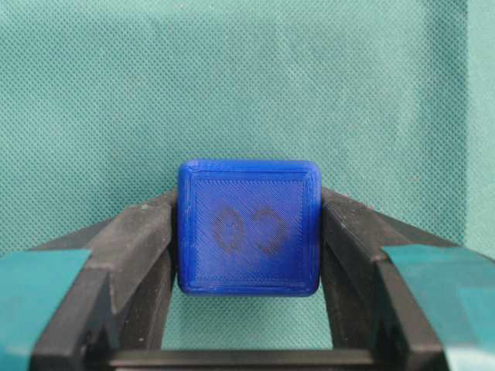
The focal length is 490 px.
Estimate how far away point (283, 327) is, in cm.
16.5
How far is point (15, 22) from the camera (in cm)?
16.1
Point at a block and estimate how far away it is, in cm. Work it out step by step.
Pixel: (249, 227)
Opposite edges: (177, 227), (318, 228)
Size in the image = √((318 − 177)² + (228 − 227)²) = 141 px
True size ≈ 3.9 cm
Depth = focal length × true size / size in the image = 490 × 3.9 / 141 = 13.6 cm
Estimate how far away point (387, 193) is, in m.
0.17
